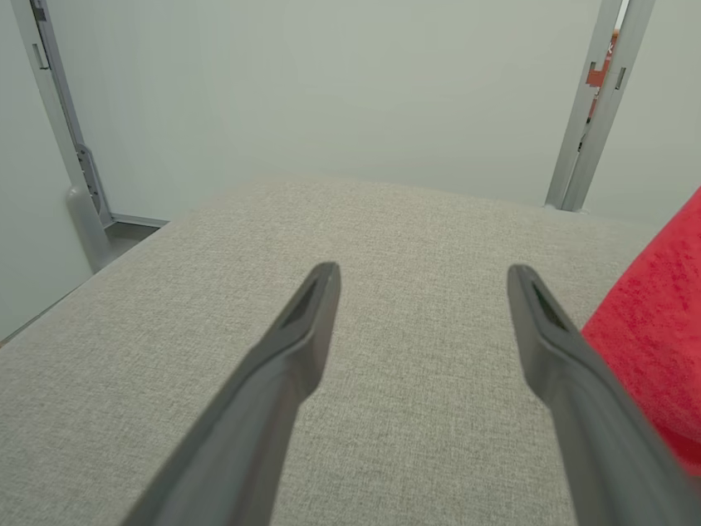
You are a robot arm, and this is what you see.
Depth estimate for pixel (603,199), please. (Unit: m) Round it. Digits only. 0.71
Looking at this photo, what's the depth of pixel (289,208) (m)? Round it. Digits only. 0.43
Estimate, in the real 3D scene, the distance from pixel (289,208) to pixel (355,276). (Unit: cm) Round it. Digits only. 14
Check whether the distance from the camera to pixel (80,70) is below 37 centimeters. nope
